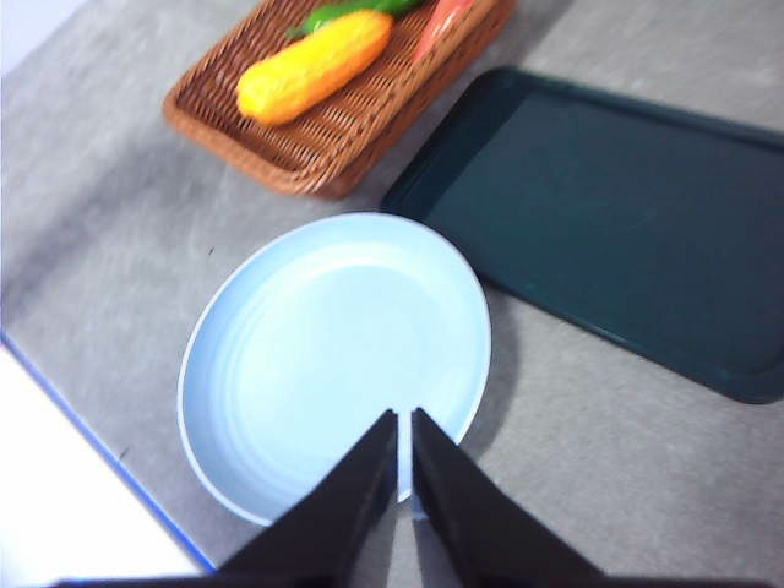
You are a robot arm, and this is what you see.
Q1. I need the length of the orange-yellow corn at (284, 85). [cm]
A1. 14.1cm

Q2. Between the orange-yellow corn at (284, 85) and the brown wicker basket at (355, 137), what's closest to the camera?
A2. the brown wicker basket

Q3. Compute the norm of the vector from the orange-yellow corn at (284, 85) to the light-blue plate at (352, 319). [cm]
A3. 19.6cm

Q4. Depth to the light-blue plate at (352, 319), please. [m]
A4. 0.366m

